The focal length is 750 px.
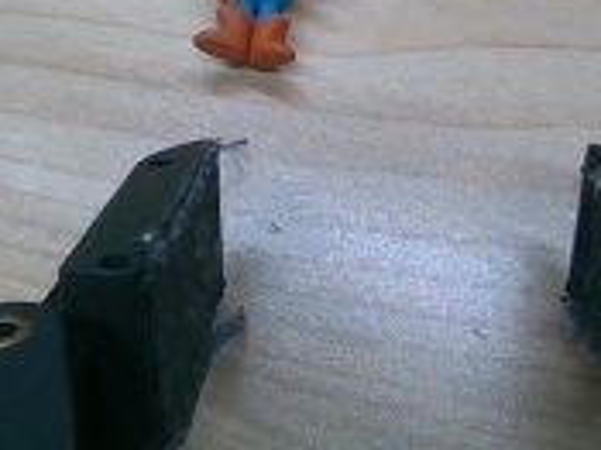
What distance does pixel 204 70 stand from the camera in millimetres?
128

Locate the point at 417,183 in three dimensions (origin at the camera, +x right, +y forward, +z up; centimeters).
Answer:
(1.9, 11.7, 0.7)

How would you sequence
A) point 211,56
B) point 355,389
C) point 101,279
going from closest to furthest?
point 101,279 < point 355,389 < point 211,56

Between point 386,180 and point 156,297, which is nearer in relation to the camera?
point 156,297

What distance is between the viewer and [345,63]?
0.128 metres

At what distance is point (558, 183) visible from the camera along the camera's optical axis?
11.6 centimetres

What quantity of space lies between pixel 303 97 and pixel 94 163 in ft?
0.117

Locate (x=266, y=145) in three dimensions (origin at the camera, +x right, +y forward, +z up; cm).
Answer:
(-0.5, 12.1, 1.3)

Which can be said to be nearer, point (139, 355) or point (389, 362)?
point (139, 355)

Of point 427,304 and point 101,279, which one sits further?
point 427,304

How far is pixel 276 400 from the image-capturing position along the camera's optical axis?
0.339 ft

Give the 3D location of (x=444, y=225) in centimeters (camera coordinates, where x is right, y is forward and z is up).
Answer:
(2.2, 11.3, 0.0)

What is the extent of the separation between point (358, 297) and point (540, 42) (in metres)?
0.058

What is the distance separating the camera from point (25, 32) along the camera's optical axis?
0.438ft

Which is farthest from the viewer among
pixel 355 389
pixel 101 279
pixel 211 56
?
pixel 211 56

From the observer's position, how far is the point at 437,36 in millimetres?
129

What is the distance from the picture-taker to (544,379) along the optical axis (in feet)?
0.337

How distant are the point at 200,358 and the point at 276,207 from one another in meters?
0.036

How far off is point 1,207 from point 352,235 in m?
0.054

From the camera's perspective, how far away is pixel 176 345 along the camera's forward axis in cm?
7.6

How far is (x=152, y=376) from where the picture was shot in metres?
0.070
